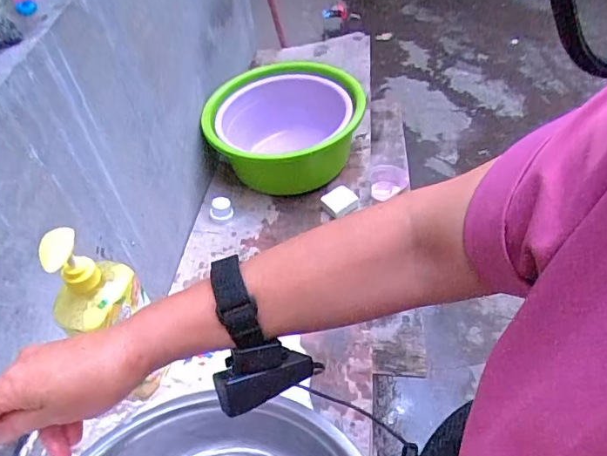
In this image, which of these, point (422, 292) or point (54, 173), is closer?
point (422, 292)

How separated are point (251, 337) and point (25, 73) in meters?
0.520

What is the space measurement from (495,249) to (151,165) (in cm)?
85.6

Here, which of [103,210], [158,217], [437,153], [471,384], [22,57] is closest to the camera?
[22,57]

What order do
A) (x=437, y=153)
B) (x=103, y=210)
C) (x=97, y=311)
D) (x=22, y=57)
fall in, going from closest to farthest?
(x=97, y=311) < (x=22, y=57) < (x=103, y=210) < (x=437, y=153)

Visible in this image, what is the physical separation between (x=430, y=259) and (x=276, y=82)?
4.127ft

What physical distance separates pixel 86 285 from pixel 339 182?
0.920 m

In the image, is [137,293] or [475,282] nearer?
[475,282]

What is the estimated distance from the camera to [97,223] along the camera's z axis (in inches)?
31.95

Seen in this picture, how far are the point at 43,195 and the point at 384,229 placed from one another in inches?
20.71

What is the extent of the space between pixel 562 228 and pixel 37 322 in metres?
0.626

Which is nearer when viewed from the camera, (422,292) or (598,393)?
(598,393)

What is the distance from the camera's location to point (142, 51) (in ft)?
3.195

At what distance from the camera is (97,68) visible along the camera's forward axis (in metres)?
0.840

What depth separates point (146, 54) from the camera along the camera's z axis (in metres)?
0.994

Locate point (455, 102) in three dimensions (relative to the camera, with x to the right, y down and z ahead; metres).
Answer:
(0.814, -0.664, 2.719)

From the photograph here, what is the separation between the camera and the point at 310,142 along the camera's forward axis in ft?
5.425

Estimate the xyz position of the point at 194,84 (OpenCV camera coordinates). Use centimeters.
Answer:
(-27.2, -35.5, 127.9)

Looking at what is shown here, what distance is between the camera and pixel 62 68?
0.727 m

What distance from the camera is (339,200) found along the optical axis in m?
1.278

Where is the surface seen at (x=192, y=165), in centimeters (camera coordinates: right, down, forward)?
(-27.6, -15.2, 124.8)

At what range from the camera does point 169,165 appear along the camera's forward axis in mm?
1130

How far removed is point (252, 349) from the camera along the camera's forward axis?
0.340 meters
